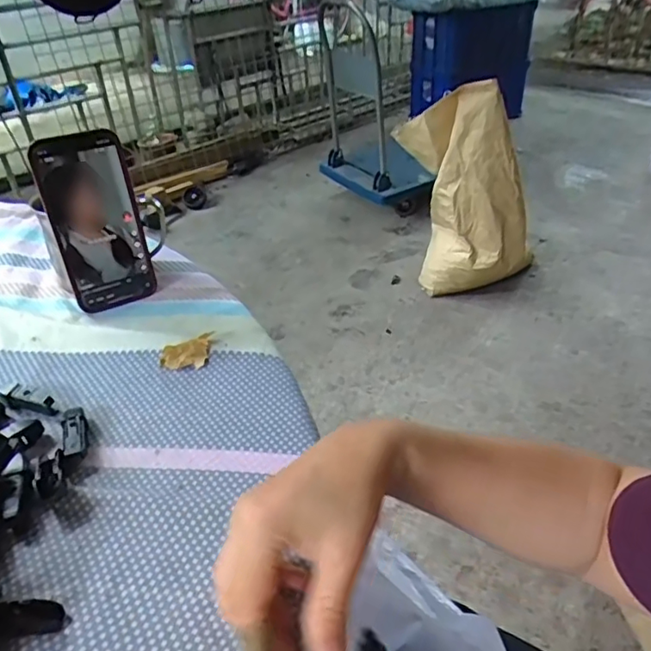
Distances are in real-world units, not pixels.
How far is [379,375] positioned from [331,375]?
0.14 m

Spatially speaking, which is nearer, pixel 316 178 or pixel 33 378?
pixel 33 378

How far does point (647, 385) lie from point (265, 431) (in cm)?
152.4

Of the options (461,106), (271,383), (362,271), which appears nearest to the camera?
(271,383)

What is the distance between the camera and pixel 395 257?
223.3cm

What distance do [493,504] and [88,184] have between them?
430mm

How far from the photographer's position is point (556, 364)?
1.70m

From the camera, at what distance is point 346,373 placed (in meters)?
1.66

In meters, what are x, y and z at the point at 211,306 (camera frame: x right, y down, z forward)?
(-0.110, -0.018, 0.547)

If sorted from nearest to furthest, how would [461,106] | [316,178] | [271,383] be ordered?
[271,383], [461,106], [316,178]

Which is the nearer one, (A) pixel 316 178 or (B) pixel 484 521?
(B) pixel 484 521

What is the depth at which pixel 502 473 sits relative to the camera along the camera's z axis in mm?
346

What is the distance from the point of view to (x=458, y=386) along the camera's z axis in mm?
1627

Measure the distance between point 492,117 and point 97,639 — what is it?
5.361ft

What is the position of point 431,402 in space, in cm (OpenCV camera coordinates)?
(29.6, 21.4, 157.9)

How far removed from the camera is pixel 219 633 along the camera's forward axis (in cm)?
30.3

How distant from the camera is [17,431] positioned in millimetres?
406

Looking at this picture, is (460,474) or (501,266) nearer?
(460,474)

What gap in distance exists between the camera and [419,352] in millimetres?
1754

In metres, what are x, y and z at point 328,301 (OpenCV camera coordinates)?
(0.011, -0.085, 2.040)

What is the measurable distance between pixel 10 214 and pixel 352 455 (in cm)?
63.5

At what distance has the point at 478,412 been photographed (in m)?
1.54

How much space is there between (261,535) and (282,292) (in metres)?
1.75
